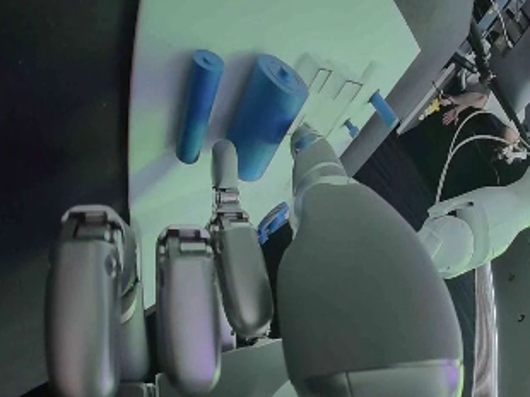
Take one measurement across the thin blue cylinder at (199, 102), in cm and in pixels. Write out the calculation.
Actual size ≈ 4.9 cm
Opposite edges: (187, 163), (210, 51)
Apparent size = √((210 - 187)² + (163 - 51)²) = 114 px
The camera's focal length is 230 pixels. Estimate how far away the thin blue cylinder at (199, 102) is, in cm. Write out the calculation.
Distance from the camera = focal length · actual size / apparent size = 230 · 4.9 / 114 = 9.9 cm
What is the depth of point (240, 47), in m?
0.103
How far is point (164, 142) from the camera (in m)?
0.116
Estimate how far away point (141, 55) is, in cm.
7.2
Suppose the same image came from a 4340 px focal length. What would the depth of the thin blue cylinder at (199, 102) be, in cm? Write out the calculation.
Distance from the camera = focal length · actual size / apparent size = 4340 · 4.9 / 114 = 186.5 cm
